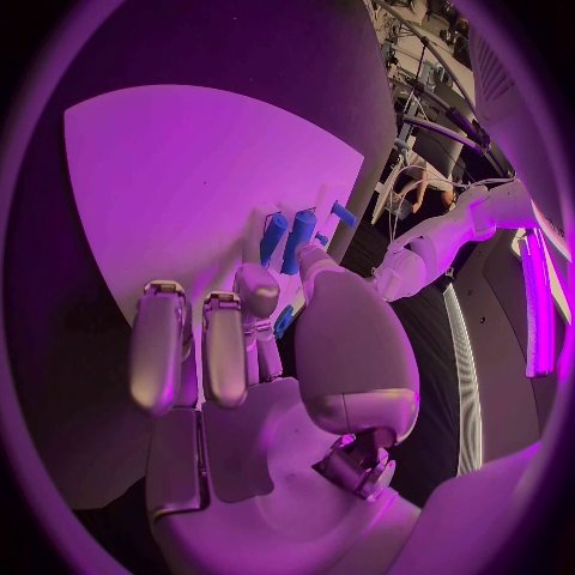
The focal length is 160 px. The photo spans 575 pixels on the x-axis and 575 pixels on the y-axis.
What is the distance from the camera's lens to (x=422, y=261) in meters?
0.267

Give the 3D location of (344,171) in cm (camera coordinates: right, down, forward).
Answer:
(9.7, -14.7, 22.1)

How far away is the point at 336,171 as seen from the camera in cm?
19.7

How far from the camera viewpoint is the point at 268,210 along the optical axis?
0.124m

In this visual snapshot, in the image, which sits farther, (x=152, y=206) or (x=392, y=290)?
(x=392, y=290)

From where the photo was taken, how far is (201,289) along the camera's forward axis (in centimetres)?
12.0

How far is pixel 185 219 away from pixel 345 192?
276 mm

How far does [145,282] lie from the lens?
7.6 centimetres

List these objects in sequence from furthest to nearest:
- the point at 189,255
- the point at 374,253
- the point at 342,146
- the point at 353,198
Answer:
the point at 374,253 > the point at 353,198 > the point at 342,146 > the point at 189,255

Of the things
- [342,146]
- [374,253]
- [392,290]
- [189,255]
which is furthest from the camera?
[374,253]

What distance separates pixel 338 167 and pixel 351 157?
0.050 m

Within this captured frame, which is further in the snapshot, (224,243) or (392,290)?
(392,290)

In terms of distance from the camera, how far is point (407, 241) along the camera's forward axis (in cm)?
30.6

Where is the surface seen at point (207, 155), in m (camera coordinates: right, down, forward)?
(-0.041, -0.057, 0.071)

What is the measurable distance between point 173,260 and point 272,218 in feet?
0.241

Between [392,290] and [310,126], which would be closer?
[310,126]

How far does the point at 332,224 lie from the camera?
0.291 m

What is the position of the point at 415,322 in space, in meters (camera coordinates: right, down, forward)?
(1.409, 0.307, 1.371)

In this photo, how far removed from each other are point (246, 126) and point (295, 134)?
0.050 meters

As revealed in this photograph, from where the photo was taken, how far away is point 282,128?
9.7cm

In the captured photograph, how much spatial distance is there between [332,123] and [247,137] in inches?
4.49

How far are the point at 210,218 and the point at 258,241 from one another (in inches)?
1.80

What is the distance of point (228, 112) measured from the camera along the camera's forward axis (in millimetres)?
64
